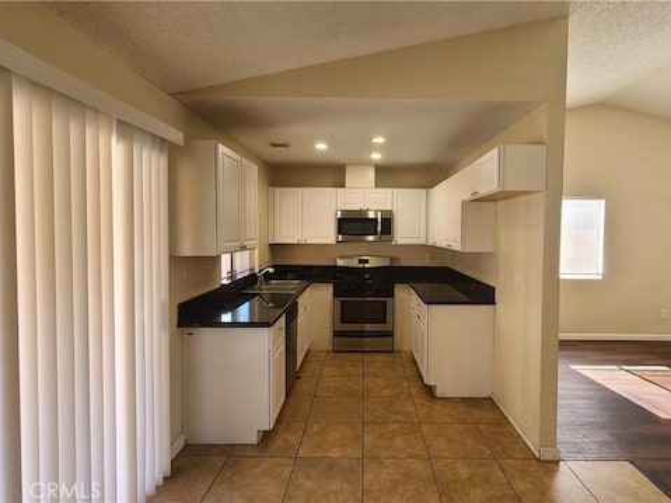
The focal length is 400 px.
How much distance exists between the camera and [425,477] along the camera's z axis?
2.41 m

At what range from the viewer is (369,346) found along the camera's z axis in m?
4.97

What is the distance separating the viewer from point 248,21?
207 centimetres

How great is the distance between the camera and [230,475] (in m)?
2.52

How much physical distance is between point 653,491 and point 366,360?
2.91 metres

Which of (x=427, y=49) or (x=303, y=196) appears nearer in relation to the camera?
(x=427, y=49)

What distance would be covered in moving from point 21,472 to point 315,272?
13.4ft

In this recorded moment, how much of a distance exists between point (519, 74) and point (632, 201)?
3.80 meters

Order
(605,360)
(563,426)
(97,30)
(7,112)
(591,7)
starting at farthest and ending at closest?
(605,360), (563,426), (591,7), (97,30), (7,112)

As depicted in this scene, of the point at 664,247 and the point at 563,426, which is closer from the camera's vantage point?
the point at 563,426

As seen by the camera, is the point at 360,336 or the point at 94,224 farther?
the point at 360,336

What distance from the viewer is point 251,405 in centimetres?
285

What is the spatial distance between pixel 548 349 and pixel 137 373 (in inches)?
100

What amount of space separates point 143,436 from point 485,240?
2990 millimetres

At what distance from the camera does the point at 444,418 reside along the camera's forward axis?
124 inches

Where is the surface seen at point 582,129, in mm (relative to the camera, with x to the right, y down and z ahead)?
(3365, -1662, 5130)

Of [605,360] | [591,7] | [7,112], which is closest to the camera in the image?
[7,112]

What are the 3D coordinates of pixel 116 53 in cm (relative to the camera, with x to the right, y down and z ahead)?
(-112, -102, 216)

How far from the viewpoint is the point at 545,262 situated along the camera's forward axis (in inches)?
101

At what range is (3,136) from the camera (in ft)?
4.93

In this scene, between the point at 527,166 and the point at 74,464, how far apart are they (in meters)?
2.94

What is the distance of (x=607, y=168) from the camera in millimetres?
5096

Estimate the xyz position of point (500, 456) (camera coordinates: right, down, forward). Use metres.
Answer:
(1.12, 1.39, 2.60)
